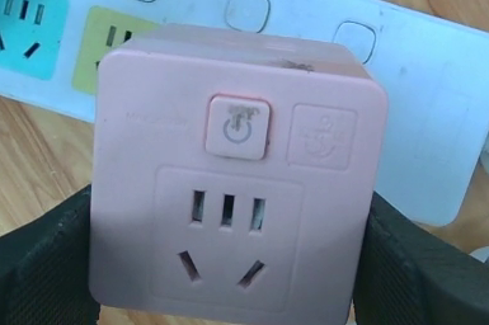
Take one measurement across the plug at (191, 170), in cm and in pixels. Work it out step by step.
Actual size ~ 5.8 cm
Edge pixels: (94, 158), (371, 194)
Apparent size = sqrt((371 - 94)**2 + (194 - 158)**2) = 279 px
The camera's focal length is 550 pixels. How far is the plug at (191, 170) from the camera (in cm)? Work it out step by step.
Depth = focal length * actual size / apparent size = 550 * 5.8 / 279 = 11.4 cm
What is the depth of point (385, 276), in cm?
10.0
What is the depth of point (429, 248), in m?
0.095
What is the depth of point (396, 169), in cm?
20.1
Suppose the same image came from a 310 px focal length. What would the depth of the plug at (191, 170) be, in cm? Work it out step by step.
Depth = focal length * actual size / apparent size = 310 * 5.8 / 279 = 6.4 cm
